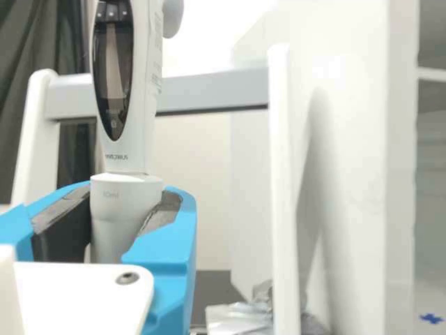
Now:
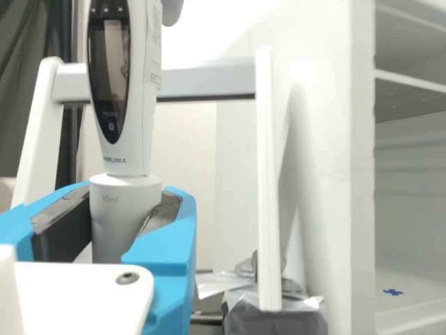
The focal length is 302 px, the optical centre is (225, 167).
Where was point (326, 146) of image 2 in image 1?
[355, 167]
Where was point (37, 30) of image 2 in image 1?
[49, 22]
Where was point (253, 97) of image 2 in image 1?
[266, 106]
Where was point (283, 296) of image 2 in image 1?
out of view
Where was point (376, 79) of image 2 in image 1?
[420, 81]
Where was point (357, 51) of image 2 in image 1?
[395, 50]
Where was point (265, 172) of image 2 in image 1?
[280, 200]
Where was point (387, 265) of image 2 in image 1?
[423, 279]
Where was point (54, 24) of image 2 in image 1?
[65, 14]
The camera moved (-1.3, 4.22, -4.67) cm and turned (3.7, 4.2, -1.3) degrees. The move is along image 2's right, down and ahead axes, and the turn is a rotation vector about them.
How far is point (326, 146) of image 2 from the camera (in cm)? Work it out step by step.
Same point in image 1: (355, 167)
Lens distortion: small
Without the rotation = (355, 167) rotated by (-3.7, -4.2, 1.3) degrees = (330, 189)
Parallax in y = 189 − 146 = 43 px
Pixels from centre = 189 − 167 = 22 px
Depth = (focal length × move down − pixels from centre × move ahead) / parallax = (302 × 4.22 − 22 × (-4.67)) / 43 = (1274.44 − (-102.74)) / 43 = 1377.18 / 43 = 32.0 cm
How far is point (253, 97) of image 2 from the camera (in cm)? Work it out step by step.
Same point in image 1: (266, 106)
Lens distortion: small
Without the rotation = (266, 106) rotated by (-3.7, -4.2, 1.3) degrees = (244, 127)
Parallax in y = 127 − 97 = 30 px
Pixels from centre = 127 − 167 = -40 px
Depth = (focal length × move down − pixels from centre × move ahead) / parallax = (302 × 4.22 − (-40) × (-4.67)) / 30 = (1274.44 − 186.8) / 30 = 1087.64 / 30 = 36.3 cm
